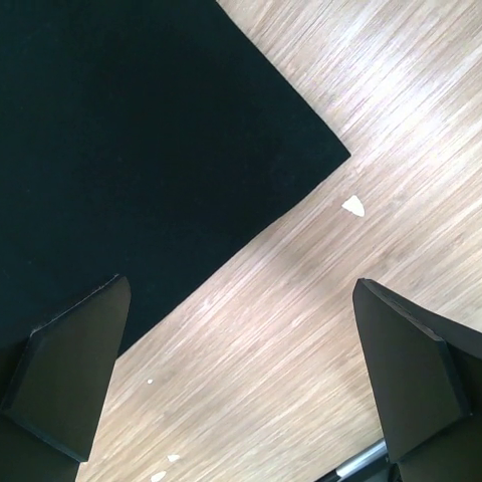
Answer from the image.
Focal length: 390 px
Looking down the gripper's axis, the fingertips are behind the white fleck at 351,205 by 7.7cm.
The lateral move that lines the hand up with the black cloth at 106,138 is 7.4cm to the left.
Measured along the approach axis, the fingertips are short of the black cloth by 10.0cm.
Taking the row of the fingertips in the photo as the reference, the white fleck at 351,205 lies above it.
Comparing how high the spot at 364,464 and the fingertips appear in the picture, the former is lower.
